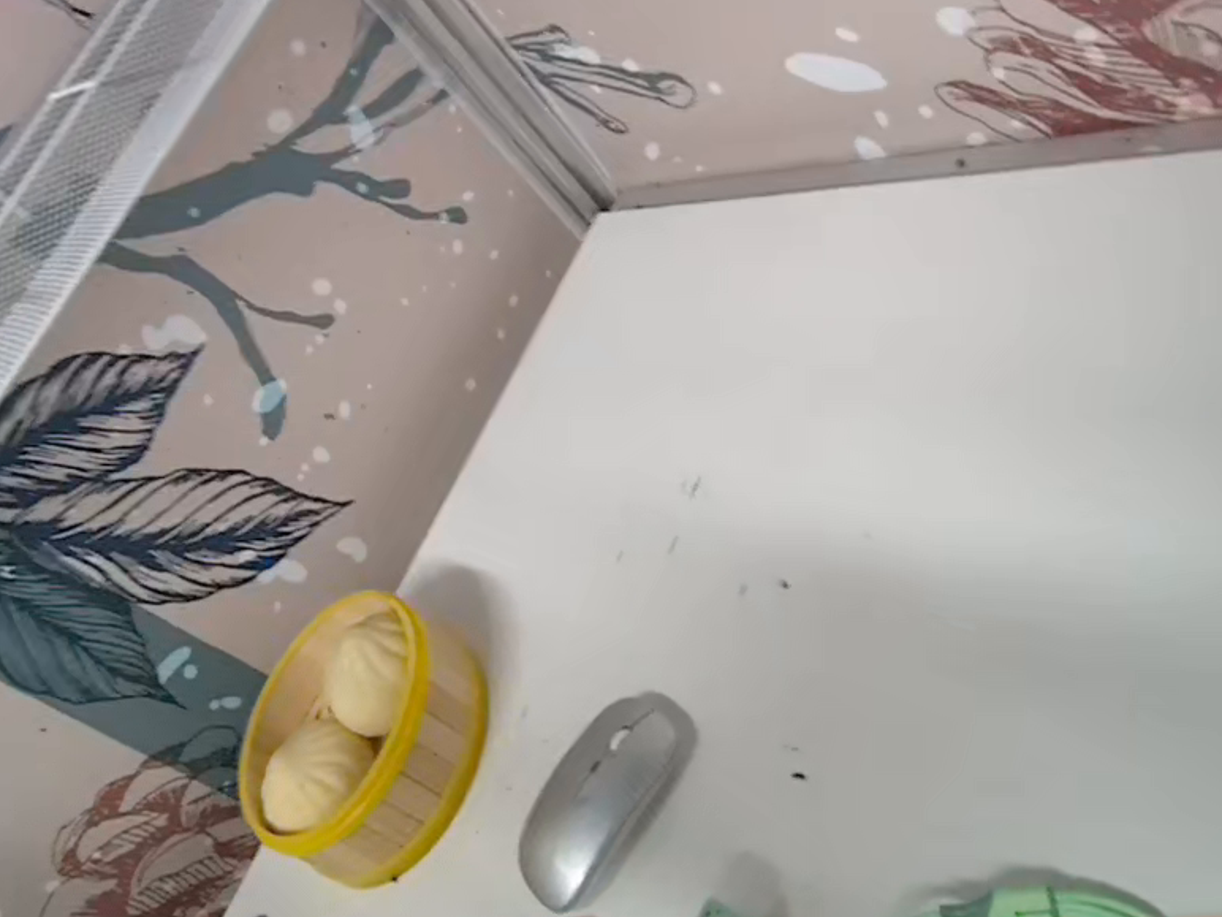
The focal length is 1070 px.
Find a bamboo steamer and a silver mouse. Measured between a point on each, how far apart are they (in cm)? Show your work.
Bamboo steamer: pixel (431, 773), depth ≈ 63.0 cm
Silver mouse: pixel (607, 799), depth ≈ 54.6 cm
Gap across the image ≈ 9.6 cm
Depth gap = 63.0 - 54.6 = 8.4 cm
Straight-line distance = sqrt(gap across the image^2 + depth gap^2) = sqrt(9.6^2 + 8.4^2) = 12.8 cm
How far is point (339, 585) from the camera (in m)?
0.846
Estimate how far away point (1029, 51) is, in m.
0.589
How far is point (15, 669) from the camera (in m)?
0.709
